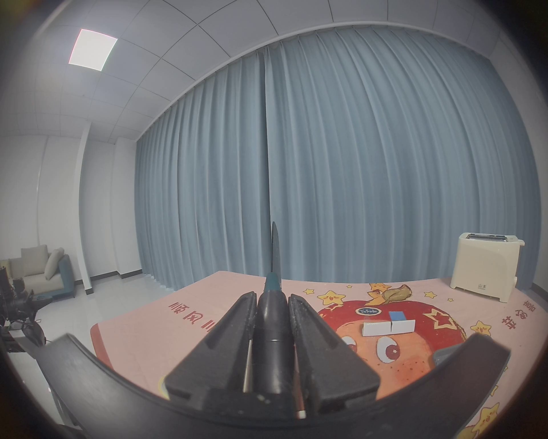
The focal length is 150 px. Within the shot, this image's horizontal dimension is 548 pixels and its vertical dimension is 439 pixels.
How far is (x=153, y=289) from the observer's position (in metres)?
1.792

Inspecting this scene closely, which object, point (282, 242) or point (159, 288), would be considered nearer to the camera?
point (282, 242)

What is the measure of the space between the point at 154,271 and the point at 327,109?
3151mm

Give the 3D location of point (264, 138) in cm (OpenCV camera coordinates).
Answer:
(-8.0, -64.2, 108.8)

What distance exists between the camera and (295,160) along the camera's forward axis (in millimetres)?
988

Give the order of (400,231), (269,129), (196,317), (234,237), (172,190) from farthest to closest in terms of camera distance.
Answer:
(172,190) > (234,237) > (269,129) > (400,231) > (196,317)

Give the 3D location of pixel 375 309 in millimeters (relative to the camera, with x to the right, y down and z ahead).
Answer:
(263, 234, 304)

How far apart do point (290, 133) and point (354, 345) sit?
1180mm

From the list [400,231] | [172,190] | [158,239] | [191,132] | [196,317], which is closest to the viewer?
[196,317]

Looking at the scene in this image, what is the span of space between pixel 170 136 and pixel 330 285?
2.450 metres

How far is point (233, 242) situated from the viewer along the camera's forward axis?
50.08 inches

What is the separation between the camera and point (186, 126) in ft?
4.890

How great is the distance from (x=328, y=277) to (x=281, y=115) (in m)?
1.271

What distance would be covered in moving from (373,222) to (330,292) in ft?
2.069

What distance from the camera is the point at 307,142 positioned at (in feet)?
3.255

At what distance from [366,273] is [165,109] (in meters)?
3.297

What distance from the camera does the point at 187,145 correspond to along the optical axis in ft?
4.839

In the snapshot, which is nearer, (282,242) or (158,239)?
(282,242)

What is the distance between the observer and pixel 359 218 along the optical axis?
86.4 cm

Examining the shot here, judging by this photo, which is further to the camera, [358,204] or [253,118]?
[253,118]

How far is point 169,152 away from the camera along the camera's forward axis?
1.629 meters

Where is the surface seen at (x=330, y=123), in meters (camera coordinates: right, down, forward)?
(0.392, -0.671, 0.891)

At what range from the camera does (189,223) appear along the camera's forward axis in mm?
1512
